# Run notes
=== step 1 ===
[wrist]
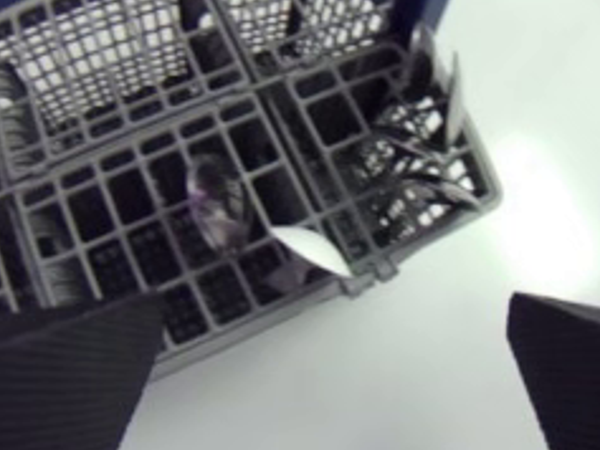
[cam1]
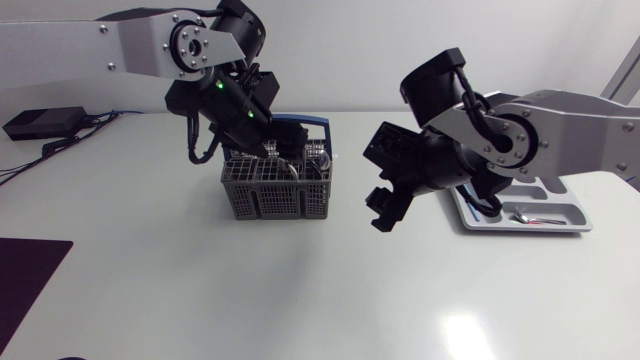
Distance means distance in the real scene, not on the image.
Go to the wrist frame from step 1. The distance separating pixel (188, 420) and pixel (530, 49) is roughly 313 millimeters.
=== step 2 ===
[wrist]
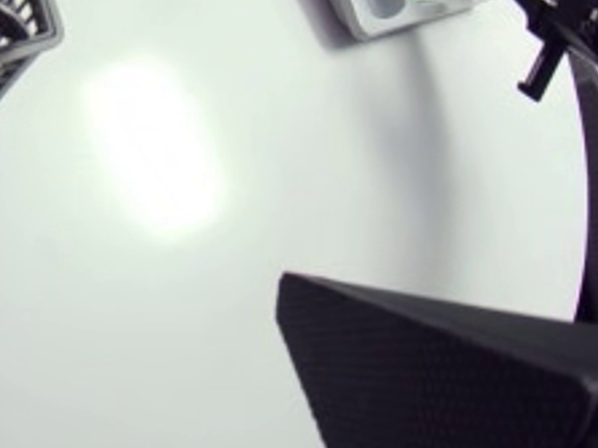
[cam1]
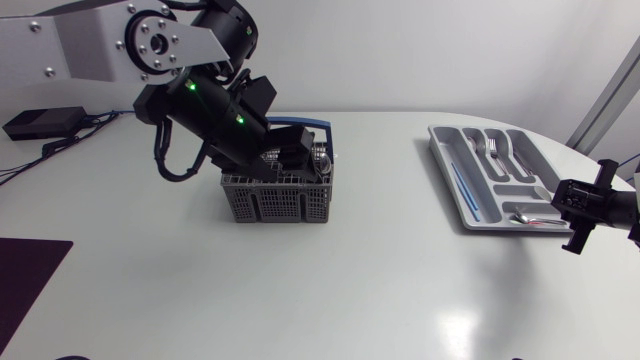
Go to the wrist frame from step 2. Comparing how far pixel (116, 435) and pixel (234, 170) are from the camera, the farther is pixel (234, 170).
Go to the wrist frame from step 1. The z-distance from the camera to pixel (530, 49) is 352 millimeters.
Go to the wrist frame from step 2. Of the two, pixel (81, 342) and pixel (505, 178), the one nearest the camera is pixel (81, 342).
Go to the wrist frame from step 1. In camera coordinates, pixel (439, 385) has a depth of 292 millimeters.
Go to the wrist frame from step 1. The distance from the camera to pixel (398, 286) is 302 millimeters.
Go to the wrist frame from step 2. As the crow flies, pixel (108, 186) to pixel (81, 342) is 88 millimeters.
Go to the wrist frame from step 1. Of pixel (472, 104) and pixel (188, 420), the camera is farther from pixel (472, 104).
